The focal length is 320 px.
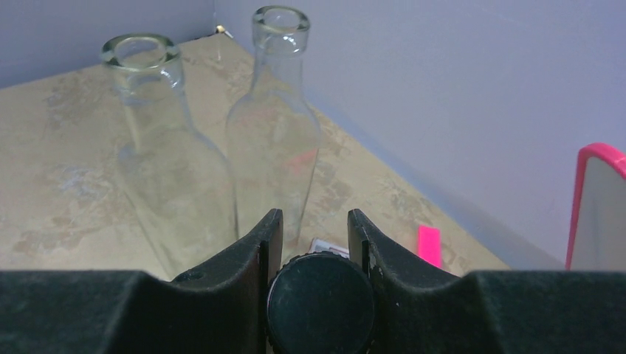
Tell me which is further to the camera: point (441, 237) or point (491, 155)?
point (441, 237)

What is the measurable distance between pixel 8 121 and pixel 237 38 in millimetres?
382

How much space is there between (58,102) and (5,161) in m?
0.114

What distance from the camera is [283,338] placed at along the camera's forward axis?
0.085 metres

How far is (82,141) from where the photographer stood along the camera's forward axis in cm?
41.5

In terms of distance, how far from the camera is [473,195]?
398mm

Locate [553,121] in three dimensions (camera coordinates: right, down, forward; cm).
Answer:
(22.0, -5.7, 29.7)

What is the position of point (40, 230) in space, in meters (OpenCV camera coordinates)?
(-0.294, 0.051, 0.334)

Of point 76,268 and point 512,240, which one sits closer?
point 76,268

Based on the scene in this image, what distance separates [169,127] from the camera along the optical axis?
0.148 meters

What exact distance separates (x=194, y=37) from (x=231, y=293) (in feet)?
2.355

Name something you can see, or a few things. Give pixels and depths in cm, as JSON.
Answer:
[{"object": "wine bottle", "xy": [322, 305], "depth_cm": 8.8}]

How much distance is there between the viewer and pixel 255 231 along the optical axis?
0.370ft

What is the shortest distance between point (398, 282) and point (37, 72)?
0.676 metres

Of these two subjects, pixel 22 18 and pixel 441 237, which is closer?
pixel 441 237

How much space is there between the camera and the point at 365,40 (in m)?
0.410

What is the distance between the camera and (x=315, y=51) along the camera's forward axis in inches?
19.18

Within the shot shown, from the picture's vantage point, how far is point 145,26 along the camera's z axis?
58.2cm
